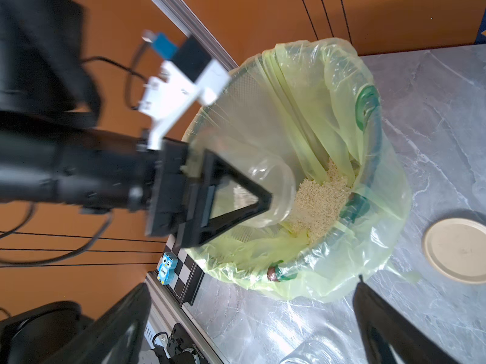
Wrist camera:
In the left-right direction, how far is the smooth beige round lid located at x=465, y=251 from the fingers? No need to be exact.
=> 290 mm to the right
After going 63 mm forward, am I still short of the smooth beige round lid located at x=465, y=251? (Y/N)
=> Y
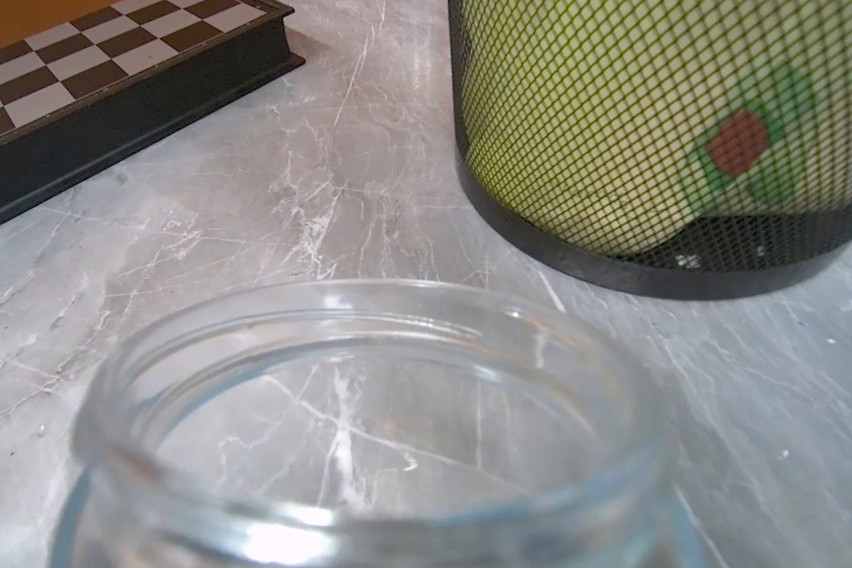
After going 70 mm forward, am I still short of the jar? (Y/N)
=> N
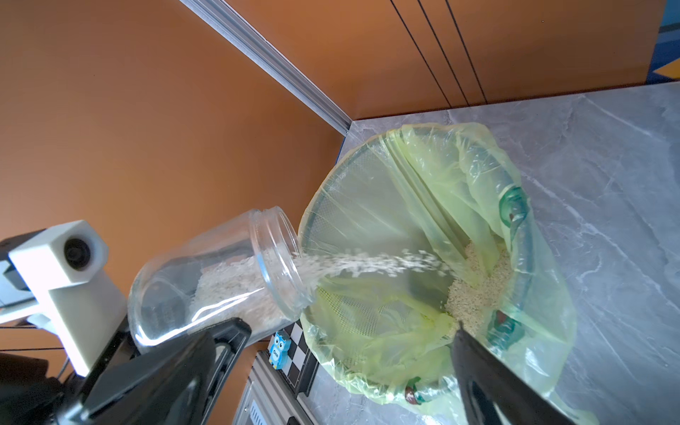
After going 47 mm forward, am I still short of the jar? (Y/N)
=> Y
